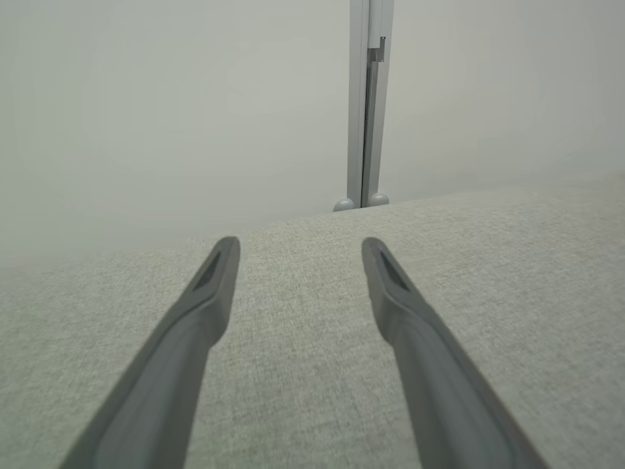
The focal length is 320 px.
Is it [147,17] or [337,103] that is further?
[337,103]

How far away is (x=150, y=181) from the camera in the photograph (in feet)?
1.667

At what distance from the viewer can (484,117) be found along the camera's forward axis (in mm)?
593

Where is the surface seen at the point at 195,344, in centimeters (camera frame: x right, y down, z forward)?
(-2.5, 2.4, 6.9)

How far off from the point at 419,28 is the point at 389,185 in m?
0.265

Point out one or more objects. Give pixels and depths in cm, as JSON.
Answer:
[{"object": "grey upright post", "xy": [370, 98], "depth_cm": 53.8}, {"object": "pale wall", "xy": [88, 98], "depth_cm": 43.2}]

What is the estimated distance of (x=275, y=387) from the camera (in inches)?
5.13

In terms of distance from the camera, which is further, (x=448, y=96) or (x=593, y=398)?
(x=448, y=96)

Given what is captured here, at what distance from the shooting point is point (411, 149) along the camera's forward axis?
0.594 m

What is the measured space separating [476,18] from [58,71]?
62.5 cm

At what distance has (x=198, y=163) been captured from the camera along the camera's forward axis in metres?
0.511

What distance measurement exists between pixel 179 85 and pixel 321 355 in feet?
1.485

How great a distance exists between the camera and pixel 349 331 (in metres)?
0.153

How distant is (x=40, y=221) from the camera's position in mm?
498

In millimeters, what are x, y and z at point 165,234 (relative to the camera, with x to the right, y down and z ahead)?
(-255, 1, 554)

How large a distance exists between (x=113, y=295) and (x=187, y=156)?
0.355 m

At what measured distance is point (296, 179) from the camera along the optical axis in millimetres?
564

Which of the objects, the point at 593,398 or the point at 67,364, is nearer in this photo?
the point at 593,398
